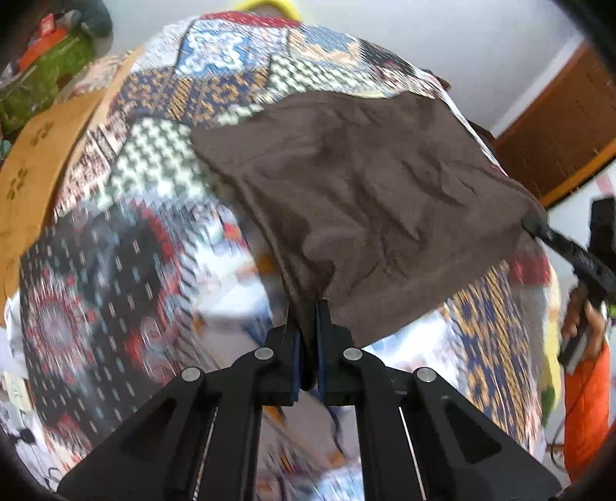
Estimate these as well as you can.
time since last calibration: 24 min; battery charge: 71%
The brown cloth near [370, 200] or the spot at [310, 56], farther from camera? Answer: the spot at [310, 56]
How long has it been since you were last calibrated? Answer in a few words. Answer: 24 minutes
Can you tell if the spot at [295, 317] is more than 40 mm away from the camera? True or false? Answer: true
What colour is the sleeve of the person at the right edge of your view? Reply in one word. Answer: Orange
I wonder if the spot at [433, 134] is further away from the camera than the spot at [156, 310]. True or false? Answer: true
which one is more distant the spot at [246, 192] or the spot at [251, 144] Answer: the spot at [251, 144]
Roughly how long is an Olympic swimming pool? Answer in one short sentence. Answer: An Olympic swimming pool is 50 metres long.
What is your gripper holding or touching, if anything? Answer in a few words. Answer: The edge of a brown cloth
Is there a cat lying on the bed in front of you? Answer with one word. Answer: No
